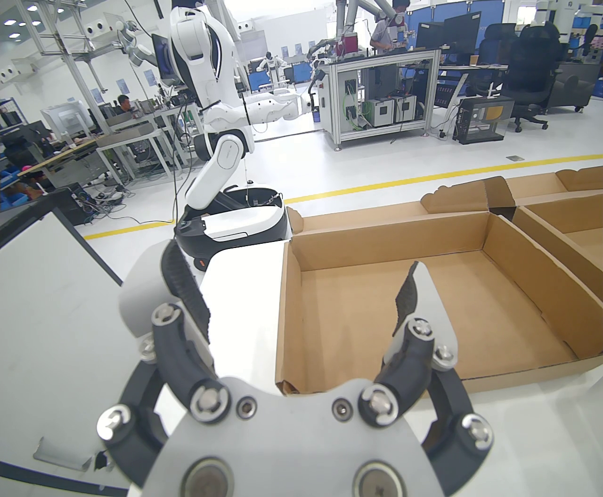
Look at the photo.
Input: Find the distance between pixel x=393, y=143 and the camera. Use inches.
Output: Roughly 106.5 in
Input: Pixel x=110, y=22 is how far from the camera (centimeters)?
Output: Roughly 272.8 cm
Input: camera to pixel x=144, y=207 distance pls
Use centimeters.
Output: Roughly 255.0 cm
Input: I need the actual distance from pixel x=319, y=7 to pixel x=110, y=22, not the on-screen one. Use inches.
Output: Roughly 136.3 in
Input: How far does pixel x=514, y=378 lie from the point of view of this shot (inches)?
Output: Roughly 7.5 in
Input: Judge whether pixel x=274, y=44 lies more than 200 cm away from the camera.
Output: Yes
